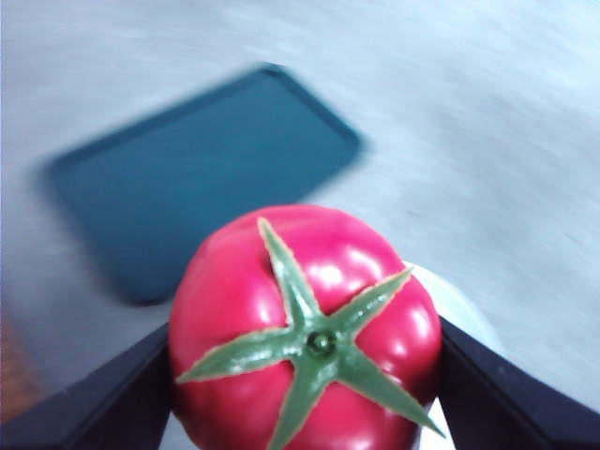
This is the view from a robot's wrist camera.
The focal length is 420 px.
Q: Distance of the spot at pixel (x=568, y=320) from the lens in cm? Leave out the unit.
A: 37.8
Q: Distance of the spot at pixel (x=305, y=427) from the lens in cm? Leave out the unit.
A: 10.0
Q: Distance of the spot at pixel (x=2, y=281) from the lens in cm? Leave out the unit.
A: 30.2
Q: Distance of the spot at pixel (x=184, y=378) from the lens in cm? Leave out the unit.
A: 9.4
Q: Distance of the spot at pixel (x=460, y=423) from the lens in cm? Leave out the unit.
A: 9.9
